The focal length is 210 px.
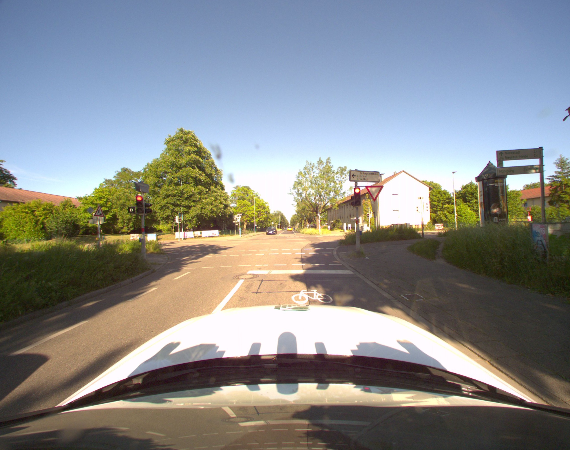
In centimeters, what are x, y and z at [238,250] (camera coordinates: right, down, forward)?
(-321, 168, 1354)

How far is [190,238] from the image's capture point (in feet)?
101

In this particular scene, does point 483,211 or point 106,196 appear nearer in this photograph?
point 483,211

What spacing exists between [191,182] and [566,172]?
204 feet

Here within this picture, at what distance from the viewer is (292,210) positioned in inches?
2938

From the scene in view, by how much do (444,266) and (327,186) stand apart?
29.4m

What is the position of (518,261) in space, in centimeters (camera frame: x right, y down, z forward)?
(520, 84, 483)

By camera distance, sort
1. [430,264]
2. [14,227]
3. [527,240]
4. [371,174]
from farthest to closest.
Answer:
[14,227]
[371,174]
[430,264]
[527,240]

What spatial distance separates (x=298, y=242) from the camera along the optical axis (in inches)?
706

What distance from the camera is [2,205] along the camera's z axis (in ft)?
116

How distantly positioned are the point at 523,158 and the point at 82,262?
37.9ft

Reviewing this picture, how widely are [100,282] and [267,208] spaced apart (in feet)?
158

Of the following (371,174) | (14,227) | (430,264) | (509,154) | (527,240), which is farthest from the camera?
(14,227)

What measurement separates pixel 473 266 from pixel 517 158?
2871 millimetres

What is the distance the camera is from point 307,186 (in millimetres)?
36093

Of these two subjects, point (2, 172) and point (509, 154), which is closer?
point (509, 154)

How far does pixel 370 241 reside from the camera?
1406 centimetres

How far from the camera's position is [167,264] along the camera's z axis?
9605 mm

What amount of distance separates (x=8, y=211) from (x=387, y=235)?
48535mm

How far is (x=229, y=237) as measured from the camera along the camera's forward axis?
32399 mm

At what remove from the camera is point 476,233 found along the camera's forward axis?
6454 millimetres

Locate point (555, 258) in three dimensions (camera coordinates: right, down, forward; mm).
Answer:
(5745, 740, 4594)

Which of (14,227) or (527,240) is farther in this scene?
(14,227)
